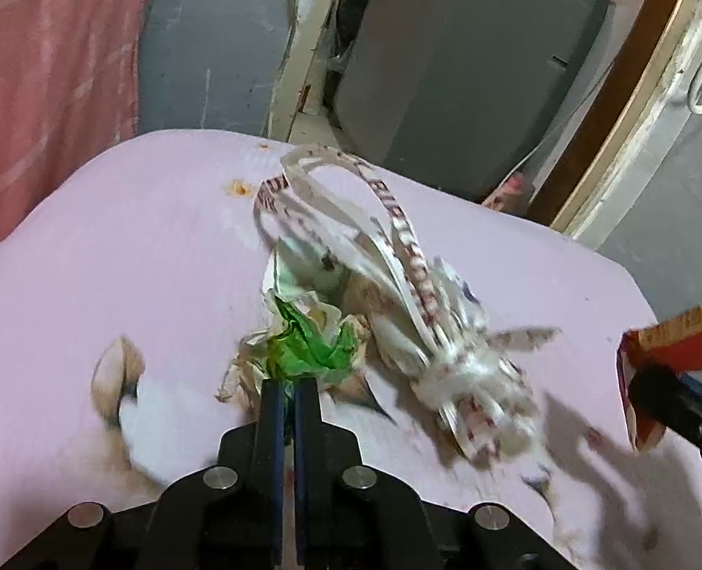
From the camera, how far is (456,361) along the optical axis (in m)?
0.153

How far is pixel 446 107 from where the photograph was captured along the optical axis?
1051 millimetres

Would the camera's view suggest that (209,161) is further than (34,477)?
Yes

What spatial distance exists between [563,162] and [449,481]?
3.268 feet

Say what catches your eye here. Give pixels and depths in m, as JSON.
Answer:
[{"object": "pink worktop", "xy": [140, 258], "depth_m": 0.165}, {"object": "crumpled green-and-white wrapper", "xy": [305, 346], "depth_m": 0.127}]

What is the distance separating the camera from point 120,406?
11.8 centimetres

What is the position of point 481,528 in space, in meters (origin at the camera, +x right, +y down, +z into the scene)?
(0.025, 0.043, 0.066)

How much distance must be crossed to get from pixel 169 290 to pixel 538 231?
0.289 metres

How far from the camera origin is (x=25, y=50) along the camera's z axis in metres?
0.153

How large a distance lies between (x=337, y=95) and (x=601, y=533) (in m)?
1.502

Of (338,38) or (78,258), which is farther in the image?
(338,38)

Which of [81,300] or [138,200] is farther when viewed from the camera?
[138,200]

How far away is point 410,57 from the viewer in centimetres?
101.0

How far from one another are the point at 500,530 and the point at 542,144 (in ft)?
4.272

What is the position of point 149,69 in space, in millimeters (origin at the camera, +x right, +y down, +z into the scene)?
(-275, -309, 505)

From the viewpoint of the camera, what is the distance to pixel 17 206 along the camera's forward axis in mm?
196

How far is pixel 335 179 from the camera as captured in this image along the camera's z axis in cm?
26.7

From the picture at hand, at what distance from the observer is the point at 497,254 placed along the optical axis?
0.283 meters
